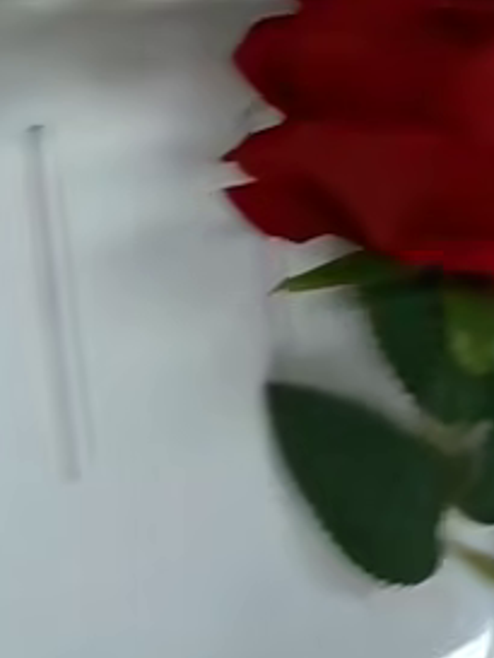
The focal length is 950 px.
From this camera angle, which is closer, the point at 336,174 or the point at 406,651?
the point at 336,174

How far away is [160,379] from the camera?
8.49 inches

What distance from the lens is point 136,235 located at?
0.210 m

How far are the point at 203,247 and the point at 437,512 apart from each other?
3.14 inches

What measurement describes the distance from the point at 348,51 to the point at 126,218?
2.51 inches

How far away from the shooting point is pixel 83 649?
223 millimetres

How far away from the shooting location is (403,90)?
17.2cm

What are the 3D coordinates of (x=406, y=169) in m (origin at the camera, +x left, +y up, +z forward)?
(-0.029, 0.029, 0.171)

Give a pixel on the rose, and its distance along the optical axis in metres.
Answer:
(459, 100), 0.164 metres

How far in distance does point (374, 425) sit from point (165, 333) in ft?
0.168

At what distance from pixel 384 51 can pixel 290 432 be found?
0.293 ft

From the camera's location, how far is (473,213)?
17.4 centimetres

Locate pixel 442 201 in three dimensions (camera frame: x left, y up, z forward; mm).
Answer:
(-36, 24, 173)

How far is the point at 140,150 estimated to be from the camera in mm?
207

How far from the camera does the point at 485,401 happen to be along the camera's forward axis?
0.216 m

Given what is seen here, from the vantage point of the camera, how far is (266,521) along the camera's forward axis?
22.4 cm

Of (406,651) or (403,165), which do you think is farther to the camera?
(406,651)
